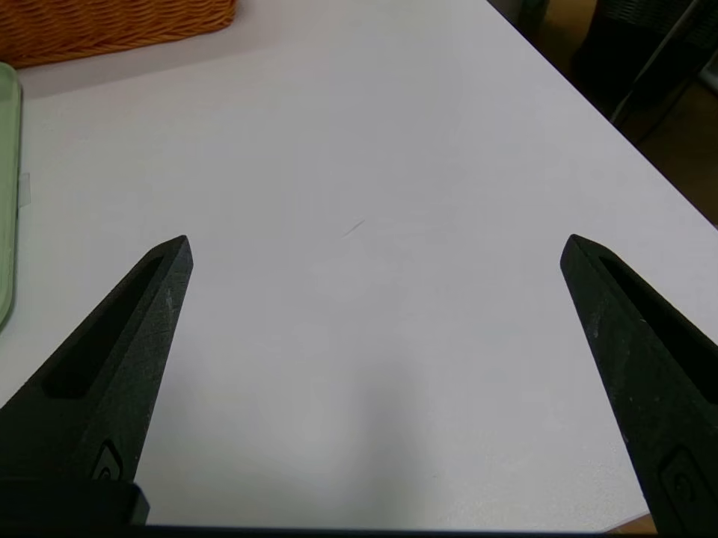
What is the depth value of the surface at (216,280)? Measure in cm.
26.9 cm
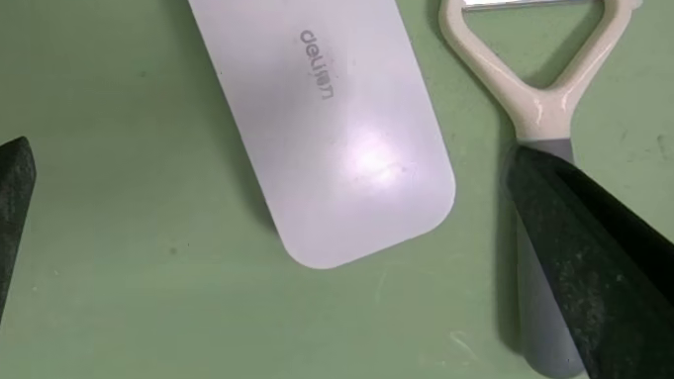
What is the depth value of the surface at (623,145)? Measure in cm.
25.8 cm
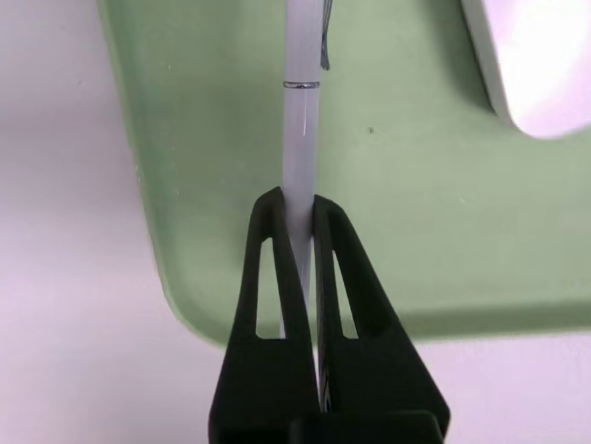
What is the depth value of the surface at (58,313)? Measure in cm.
19.7 cm
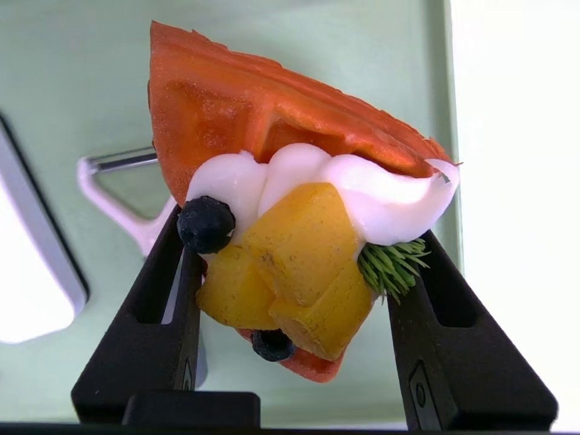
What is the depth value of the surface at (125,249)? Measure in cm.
22.0 cm
